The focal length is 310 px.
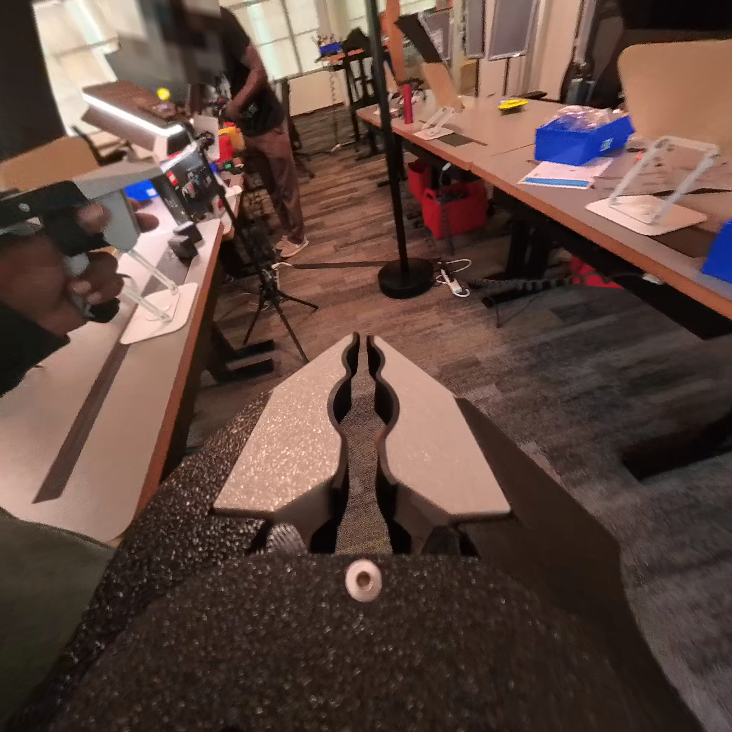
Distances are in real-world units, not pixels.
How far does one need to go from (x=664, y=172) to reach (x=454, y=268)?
120.4cm

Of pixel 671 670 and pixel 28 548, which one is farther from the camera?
pixel 671 670

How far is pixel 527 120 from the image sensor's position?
5.163 feet

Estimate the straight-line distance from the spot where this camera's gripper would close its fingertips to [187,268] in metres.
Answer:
1.06

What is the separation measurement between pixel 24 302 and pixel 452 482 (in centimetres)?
36.3

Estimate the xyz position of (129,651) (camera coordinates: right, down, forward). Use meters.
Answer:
(-0.033, 0.039, 0.042)

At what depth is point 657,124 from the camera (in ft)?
2.47

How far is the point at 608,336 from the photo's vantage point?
4.822 ft

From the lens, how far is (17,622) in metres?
0.17

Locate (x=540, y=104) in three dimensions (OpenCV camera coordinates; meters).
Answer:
(0.991, -1.491, 1.749)

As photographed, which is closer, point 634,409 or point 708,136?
point 708,136

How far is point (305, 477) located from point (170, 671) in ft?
0.12

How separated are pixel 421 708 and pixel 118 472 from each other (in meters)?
0.64

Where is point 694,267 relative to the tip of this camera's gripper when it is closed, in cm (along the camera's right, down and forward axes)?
(69.0, -19.2, 49.4)

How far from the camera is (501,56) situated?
6.792 ft

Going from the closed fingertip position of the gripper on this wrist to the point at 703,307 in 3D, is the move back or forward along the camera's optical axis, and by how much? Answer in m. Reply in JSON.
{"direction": "forward", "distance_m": 0.509}

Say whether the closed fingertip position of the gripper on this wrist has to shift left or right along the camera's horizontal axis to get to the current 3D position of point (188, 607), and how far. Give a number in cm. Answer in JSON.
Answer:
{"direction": "left", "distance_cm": 2.7}

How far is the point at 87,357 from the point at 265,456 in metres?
0.94

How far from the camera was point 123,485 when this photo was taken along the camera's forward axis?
0.48m

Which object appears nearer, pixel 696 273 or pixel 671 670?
pixel 696 273

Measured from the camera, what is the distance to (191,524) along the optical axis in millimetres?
61

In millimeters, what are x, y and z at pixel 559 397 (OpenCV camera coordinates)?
(821, 134, 1306)

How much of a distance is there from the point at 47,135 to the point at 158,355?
443mm

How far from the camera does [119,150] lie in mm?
4127

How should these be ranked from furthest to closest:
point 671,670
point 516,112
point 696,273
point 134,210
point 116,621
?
point 516,112 > point 671,670 > point 696,273 > point 134,210 > point 116,621

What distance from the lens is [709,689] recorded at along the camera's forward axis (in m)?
0.73

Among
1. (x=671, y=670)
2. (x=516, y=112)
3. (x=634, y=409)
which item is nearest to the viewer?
(x=671, y=670)
